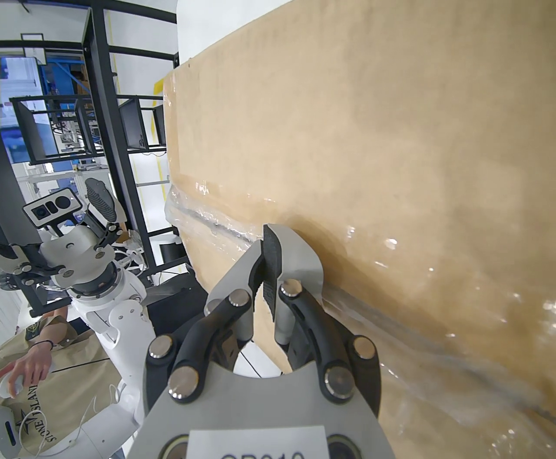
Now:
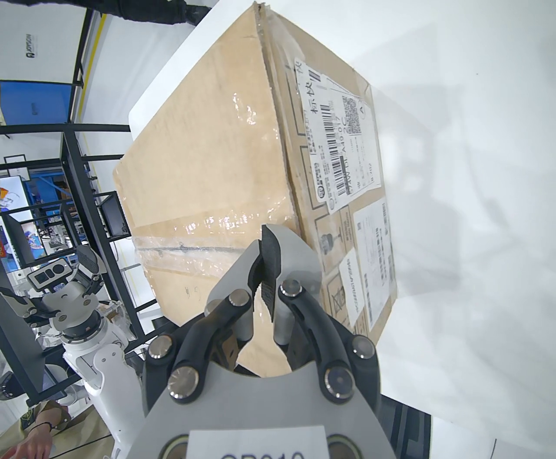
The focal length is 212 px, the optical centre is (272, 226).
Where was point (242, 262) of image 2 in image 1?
moved
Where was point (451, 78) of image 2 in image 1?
out of view
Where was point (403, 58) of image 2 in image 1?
out of view
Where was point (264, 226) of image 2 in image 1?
moved
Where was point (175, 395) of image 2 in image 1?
on the gripper
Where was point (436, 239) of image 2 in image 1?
out of view
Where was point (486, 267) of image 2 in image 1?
out of view
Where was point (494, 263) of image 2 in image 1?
out of view
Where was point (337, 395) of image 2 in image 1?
on the gripper
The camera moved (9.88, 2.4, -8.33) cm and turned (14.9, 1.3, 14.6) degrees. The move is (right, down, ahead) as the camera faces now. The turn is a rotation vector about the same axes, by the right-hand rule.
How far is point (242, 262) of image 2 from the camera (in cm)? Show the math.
Match in image 1: it moved, so can't triangulate
Estimated depth ≈ 10.3 cm
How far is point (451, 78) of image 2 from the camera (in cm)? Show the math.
Match in image 1: out of view, so can't triangulate
Estimated depth ≈ 15.9 cm
